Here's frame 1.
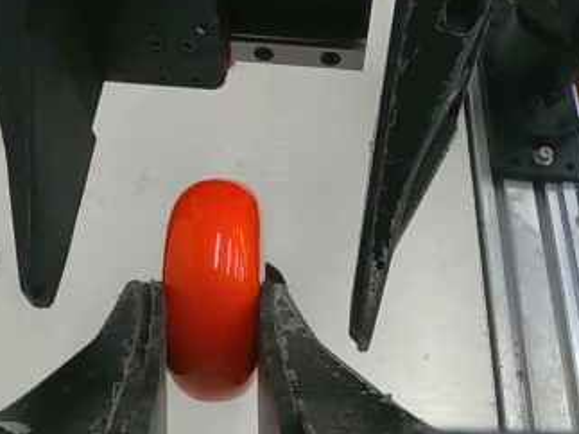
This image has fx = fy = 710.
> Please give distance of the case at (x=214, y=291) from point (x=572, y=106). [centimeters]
around 49.3 centimeters
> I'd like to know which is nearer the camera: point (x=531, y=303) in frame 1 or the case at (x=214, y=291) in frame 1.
the case at (x=214, y=291) in frame 1
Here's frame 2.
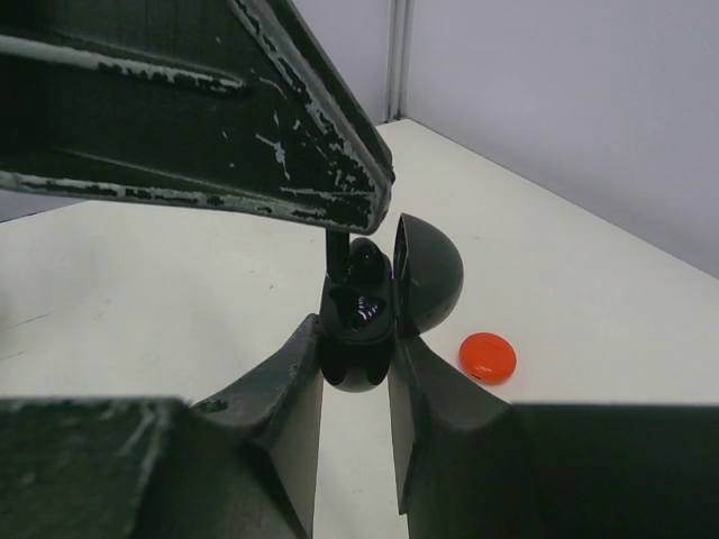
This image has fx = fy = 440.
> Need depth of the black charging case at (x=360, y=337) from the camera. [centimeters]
around 11.4 centimeters
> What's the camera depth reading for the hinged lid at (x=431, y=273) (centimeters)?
around 11.2 centimeters
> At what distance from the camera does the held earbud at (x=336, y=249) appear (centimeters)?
around 12.5 centimeters
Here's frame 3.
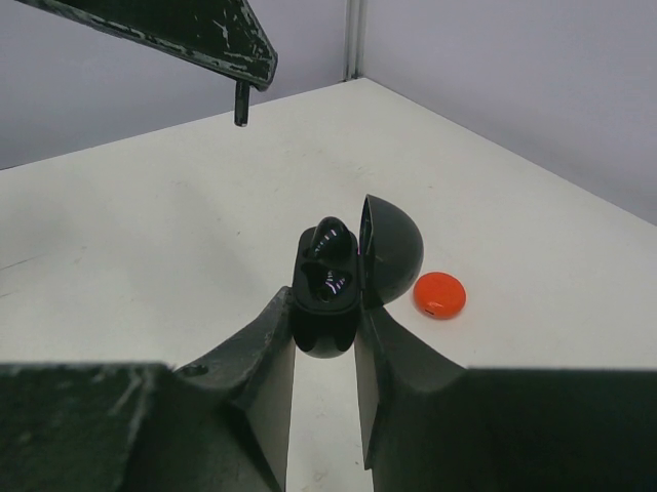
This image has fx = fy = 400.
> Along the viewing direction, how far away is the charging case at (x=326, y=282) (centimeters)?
around 12.0 centimeters
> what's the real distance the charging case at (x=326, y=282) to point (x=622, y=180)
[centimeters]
around 56.6 centimeters
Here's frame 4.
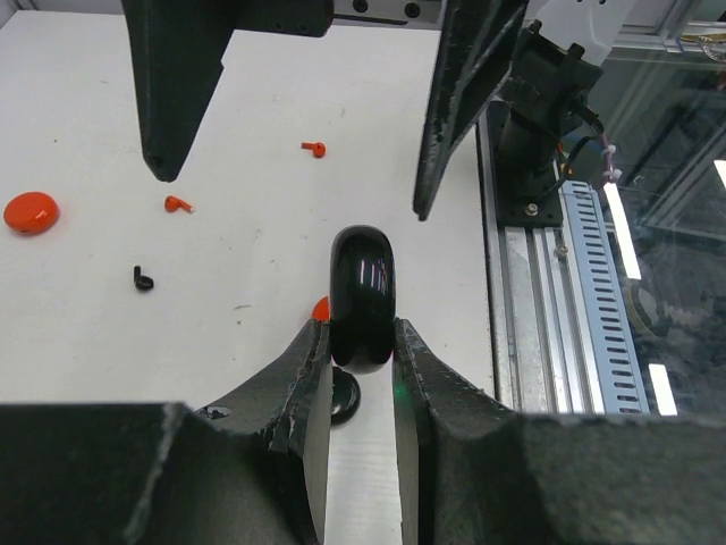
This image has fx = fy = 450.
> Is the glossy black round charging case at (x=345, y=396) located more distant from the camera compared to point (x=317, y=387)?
yes
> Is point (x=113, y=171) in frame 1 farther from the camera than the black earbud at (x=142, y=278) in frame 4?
yes
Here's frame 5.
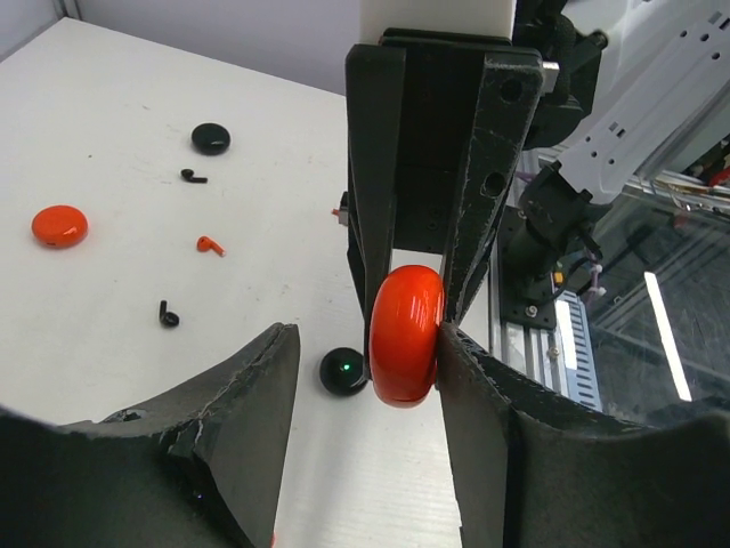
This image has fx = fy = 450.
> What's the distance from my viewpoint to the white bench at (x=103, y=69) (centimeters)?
around 64.3 centimeters
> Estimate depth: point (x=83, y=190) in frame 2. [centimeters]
around 7.9 centimeters
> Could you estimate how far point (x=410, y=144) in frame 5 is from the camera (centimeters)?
around 18.5 centimeters
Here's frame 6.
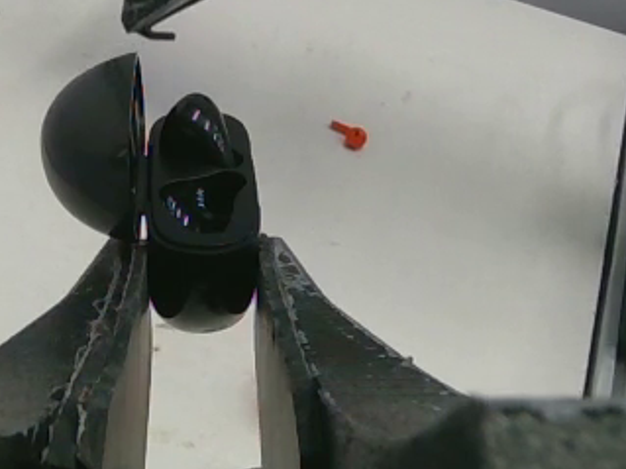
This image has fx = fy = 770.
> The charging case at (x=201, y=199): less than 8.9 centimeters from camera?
no
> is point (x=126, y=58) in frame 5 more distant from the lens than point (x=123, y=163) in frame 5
yes
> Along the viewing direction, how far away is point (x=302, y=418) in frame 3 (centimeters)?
around 30.1 centimeters
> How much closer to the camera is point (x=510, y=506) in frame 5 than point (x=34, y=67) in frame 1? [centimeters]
9.0 centimeters
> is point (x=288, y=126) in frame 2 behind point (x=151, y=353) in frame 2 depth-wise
no
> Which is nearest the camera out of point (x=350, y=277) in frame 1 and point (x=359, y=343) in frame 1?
point (x=359, y=343) in frame 1
